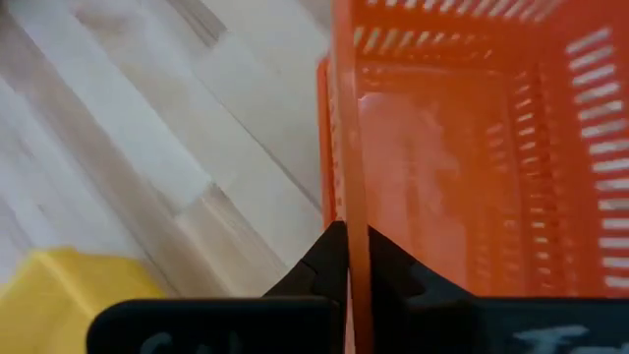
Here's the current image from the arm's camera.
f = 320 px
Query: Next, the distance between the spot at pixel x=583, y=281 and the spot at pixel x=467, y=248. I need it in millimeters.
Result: Approximately 62 mm
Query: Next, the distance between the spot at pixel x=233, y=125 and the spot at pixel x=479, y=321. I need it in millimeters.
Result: Approximately 230 mm
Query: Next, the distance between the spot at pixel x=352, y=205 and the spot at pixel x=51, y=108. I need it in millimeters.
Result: Approximately 317 mm
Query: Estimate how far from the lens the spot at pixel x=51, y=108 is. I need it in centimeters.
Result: Approximately 28 cm
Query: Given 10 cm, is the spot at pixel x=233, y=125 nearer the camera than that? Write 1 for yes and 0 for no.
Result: 0
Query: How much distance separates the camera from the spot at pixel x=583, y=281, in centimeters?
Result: Approximately 18 cm
